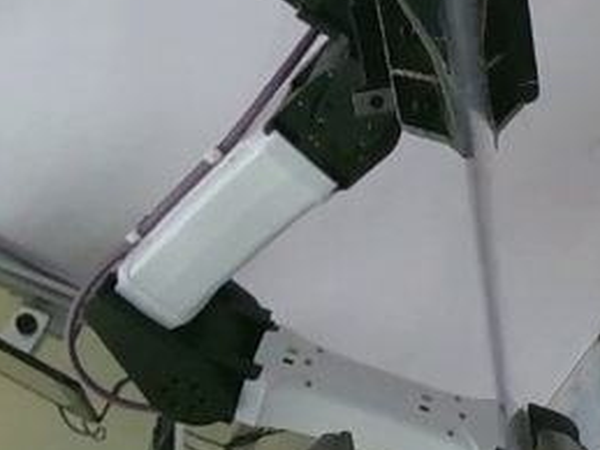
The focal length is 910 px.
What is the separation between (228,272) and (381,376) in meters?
0.149

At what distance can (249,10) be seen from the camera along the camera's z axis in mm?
876

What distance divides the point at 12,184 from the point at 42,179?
0.120 feet

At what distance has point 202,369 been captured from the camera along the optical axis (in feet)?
2.065

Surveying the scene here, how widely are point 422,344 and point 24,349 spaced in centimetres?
44.9

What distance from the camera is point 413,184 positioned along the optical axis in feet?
3.033

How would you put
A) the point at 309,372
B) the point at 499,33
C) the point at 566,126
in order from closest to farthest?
the point at 499,33 → the point at 309,372 → the point at 566,126

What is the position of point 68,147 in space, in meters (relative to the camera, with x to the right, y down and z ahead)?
(-0.232, -0.076, 0.994)

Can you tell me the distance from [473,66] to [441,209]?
0.581 metres

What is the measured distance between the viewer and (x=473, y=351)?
1013 millimetres

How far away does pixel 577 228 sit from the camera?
35.64 inches

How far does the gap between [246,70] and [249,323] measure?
32.4cm

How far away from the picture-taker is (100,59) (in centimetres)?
93.7

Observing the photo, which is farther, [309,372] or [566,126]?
[566,126]

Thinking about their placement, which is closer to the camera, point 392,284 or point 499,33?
point 499,33

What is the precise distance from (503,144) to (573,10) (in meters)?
0.145

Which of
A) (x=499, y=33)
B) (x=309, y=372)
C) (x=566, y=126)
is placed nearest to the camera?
(x=499, y=33)

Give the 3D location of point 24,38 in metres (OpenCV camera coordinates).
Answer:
(-0.258, -0.174, 0.945)

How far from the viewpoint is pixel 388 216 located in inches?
37.37

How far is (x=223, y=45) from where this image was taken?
2.949 ft

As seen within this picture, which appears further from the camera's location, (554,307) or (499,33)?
(554,307)

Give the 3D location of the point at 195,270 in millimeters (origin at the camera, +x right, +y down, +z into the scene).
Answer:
(-64, 30, 595)

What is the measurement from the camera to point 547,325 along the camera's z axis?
3.181 ft
